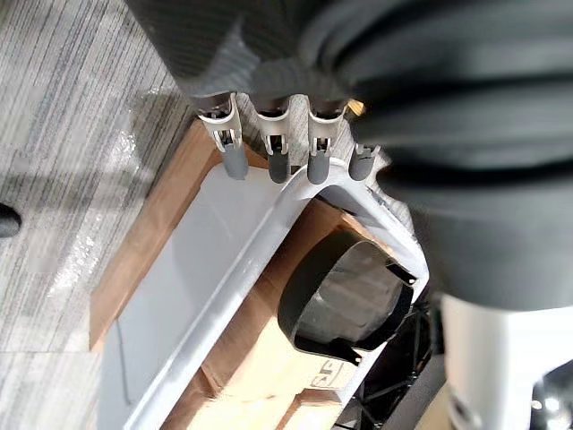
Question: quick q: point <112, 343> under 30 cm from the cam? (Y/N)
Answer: N

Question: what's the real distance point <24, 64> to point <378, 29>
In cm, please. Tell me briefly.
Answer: Straight-line distance, point <24, 64> to point <378, 29>: 66.1 cm.

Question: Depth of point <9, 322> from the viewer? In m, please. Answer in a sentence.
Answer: The camera sees point <9, 322> at a depth of 0.592 m.

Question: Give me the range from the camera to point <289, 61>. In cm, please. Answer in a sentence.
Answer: From where the picture was taken, point <289, 61> is about 6.7 cm away.

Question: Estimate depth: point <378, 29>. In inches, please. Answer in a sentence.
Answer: Looking through the camera, point <378, 29> is about 1.9 in away.

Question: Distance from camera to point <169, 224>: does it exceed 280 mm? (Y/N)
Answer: Y

